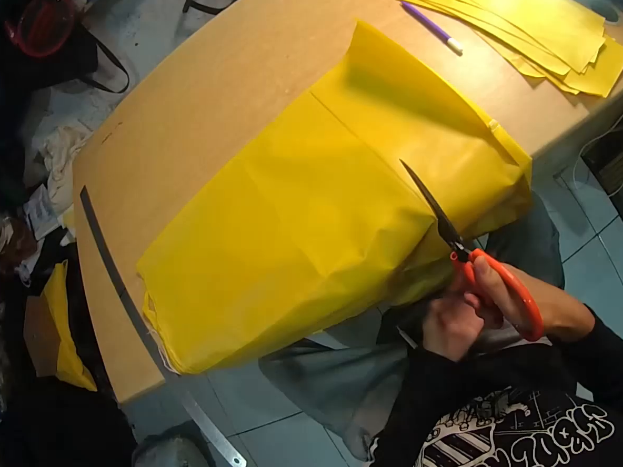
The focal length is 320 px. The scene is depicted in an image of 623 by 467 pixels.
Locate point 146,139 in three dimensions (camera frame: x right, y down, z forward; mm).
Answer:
(-300, -164, 508)

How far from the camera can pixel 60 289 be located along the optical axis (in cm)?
106.6

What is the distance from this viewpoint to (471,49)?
0.326 meters

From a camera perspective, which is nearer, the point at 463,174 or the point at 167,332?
the point at 463,174

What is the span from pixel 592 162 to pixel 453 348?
1076mm

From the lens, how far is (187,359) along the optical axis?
1.311 ft

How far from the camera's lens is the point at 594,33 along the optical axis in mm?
248

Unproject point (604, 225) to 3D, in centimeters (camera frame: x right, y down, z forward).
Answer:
(102.4, -2.3, 79.0)

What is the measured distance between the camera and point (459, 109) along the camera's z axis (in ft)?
0.990

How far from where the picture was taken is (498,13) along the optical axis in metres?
0.312

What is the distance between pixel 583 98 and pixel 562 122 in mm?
53

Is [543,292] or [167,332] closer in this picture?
[543,292]

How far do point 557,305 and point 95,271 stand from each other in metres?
0.693

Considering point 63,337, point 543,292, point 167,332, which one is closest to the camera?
point 543,292

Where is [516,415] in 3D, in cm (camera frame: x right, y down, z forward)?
(20.5, 19.3, 24.5)

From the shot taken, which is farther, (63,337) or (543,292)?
(63,337)

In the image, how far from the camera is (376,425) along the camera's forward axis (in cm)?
44.4

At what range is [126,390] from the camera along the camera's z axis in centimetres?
44.6

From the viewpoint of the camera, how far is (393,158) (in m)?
0.325

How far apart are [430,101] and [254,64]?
280mm

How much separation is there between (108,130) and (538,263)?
0.911 m

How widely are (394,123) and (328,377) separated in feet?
1.489

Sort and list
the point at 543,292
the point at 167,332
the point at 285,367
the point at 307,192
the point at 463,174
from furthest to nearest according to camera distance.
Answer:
the point at 285,367, the point at 167,332, the point at 307,192, the point at 463,174, the point at 543,292
